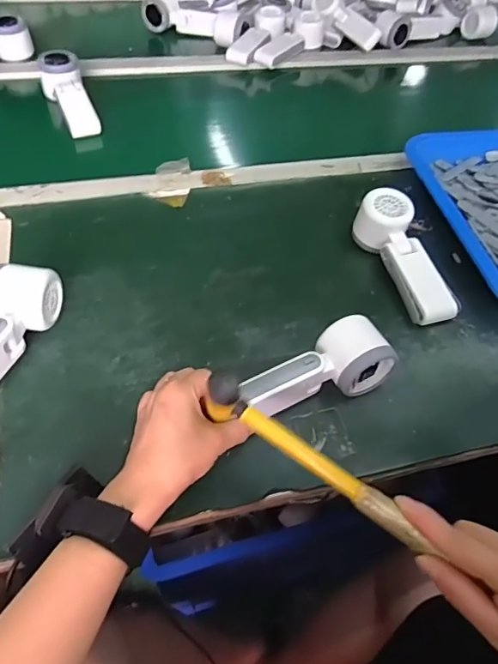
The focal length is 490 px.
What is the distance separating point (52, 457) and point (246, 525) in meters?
0.426

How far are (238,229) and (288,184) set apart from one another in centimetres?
10.7

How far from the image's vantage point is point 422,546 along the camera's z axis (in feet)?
1.036

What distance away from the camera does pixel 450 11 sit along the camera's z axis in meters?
1.008

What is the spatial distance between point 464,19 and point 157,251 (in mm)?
921

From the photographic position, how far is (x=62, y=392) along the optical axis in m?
0.434

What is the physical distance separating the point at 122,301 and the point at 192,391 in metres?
0.178

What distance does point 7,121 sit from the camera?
956 mm

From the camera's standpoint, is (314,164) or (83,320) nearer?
(83,320)

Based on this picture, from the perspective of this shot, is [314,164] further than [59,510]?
Yes

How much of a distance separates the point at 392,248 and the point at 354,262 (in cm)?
5.0

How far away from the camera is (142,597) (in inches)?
25.43

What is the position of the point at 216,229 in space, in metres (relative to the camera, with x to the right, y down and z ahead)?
(-0.039, -0.123, 0.583)

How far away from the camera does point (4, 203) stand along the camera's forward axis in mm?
583

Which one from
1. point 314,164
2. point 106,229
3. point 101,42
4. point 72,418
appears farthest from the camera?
point 101,42

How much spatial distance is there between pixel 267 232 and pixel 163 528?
1.168 feet

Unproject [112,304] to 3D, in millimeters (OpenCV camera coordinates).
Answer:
(-141, -29, 504)

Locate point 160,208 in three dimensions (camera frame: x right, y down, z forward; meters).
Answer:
(-0.109, -0.153, 0.602)

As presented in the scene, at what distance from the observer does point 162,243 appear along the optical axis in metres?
0.565

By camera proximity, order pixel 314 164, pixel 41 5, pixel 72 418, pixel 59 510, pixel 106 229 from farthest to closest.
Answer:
1. pixel 41 5
2. pixel 314 164
3. pixel 106 229
4. pixel 72 418
5. pixel 59 510

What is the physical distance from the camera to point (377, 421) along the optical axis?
0.441 meters

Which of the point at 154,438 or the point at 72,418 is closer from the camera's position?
the point at 154,438

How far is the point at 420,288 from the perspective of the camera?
0.505 m
